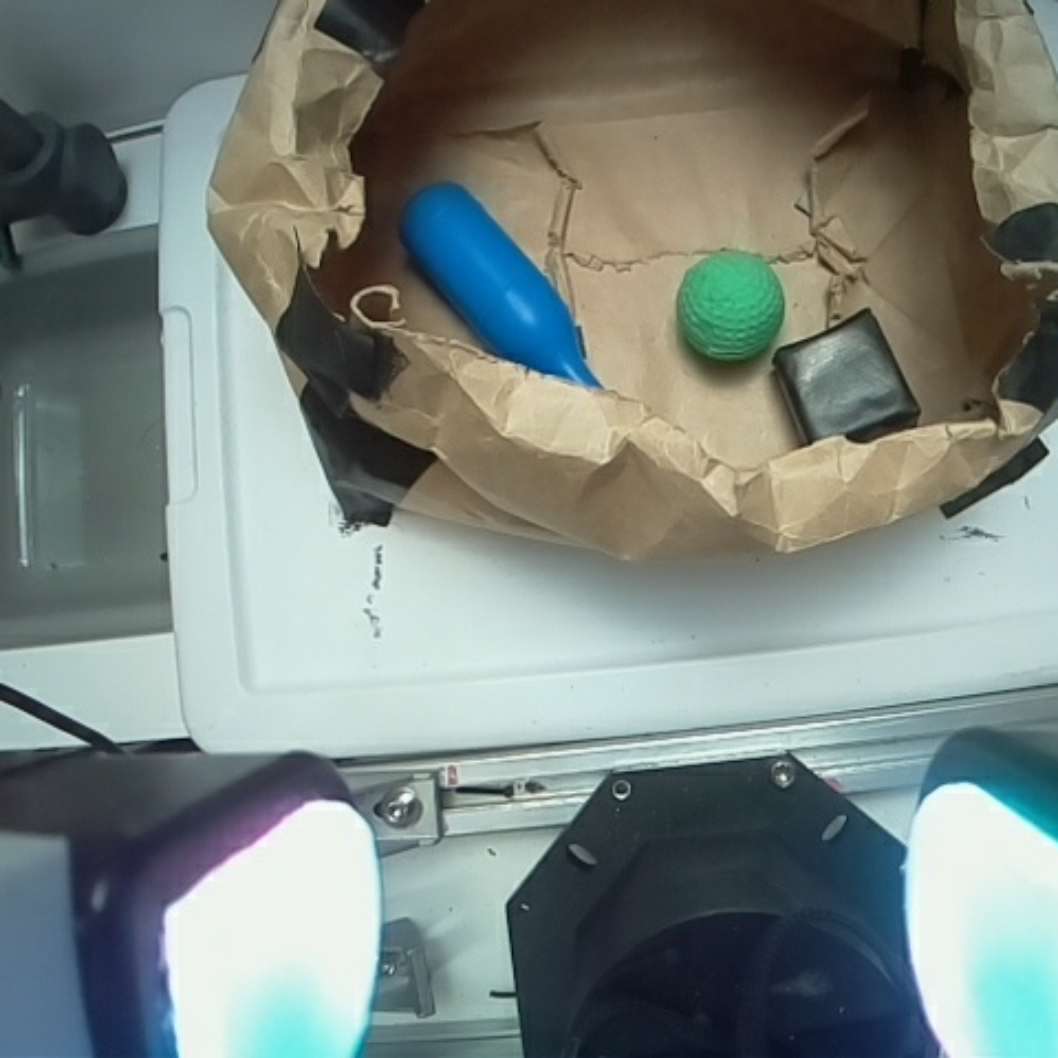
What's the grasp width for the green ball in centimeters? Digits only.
4.0
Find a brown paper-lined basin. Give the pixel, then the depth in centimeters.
(x=611, y=474), 18.8 centimetres
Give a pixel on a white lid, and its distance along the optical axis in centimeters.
(x=677, y=640), 28.8 centimetres
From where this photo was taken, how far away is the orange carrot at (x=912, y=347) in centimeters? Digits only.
No orange carrot in view
